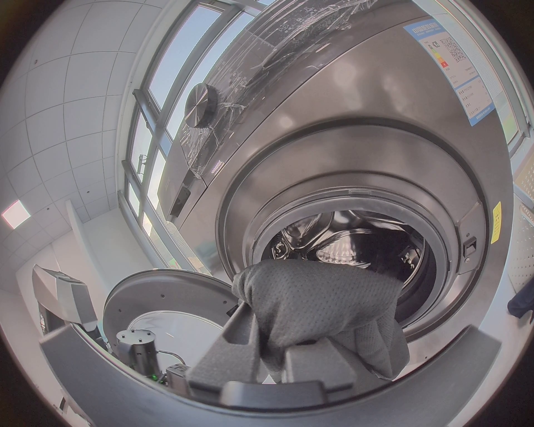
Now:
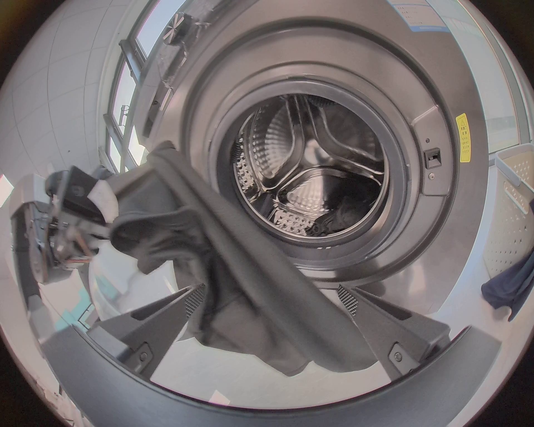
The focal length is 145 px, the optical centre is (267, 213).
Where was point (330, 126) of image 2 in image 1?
hidden
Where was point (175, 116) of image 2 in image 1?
[210, 209]
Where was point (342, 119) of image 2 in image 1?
hidden
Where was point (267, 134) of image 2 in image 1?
hidden
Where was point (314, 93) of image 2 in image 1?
[376, 211]
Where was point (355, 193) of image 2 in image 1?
[385, 246]
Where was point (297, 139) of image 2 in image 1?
hidden
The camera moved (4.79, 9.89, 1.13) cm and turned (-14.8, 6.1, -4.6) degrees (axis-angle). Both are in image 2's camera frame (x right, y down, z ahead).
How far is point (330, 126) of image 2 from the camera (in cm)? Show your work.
In image 1: hidden, so can't triangulate
Estimated depth ≈ 35.8 cm
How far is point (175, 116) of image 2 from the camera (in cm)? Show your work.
In image 1: (210, 209)
Lens distortion: too large to triangulate
Estimated depth ≈ 20.1 cm
